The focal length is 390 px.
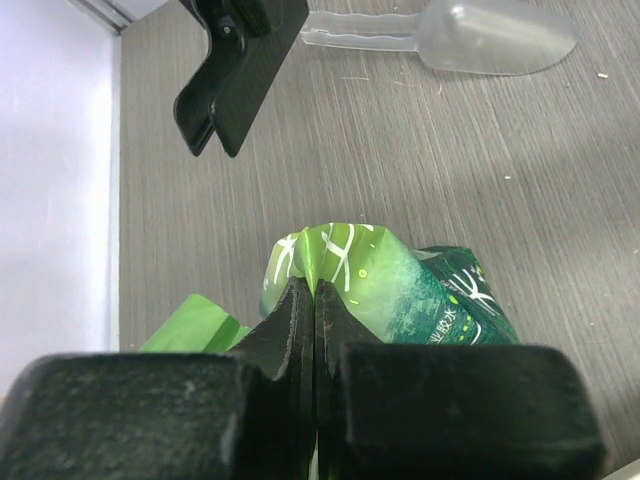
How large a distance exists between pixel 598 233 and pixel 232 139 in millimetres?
251

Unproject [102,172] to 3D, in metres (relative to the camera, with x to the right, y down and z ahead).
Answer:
(-0.281, -0.090, 0.501)

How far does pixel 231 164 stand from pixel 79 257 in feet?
0.713

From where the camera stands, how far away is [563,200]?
0.270m

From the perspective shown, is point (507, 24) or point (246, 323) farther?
point (246, 323)

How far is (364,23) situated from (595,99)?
199mm

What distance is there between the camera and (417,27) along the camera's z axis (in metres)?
0.324

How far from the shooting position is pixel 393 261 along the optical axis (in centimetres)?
17.9

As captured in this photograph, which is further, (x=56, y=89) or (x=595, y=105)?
(x=56, y=89)

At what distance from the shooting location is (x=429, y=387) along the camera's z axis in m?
0.033

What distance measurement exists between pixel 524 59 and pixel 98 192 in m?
0.485

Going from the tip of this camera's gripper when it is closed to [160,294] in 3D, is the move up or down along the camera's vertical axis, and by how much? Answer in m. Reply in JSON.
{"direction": "down", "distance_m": 0.037}

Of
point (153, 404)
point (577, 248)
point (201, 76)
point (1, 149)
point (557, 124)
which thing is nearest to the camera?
point (153, 404)

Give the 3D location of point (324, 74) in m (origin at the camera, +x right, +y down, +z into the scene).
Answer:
(0.003, -0.162, 0.379)

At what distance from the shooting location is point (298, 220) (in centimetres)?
35.9

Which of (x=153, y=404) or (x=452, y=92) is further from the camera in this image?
(x=452, y=92)

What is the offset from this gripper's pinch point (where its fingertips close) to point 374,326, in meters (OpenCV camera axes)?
(0.026, 0.018, 0.021)

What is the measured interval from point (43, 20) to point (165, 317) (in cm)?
40.9

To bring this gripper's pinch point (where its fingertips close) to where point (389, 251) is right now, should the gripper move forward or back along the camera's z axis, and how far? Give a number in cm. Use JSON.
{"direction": "forward", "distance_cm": 3.2}

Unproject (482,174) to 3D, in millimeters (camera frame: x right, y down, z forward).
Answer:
(123, -51, 297)

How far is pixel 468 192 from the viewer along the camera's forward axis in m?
0.299

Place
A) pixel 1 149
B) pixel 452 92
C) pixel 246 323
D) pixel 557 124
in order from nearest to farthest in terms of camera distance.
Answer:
pixel 557 124
pixel 452 92
pixel 246 323
pixel 1 149

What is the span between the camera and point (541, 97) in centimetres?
29.0

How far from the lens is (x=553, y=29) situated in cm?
28.8

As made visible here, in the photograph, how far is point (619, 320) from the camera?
24.3 cm

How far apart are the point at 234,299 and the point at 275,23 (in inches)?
10.89

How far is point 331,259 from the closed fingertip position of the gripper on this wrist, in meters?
0.023
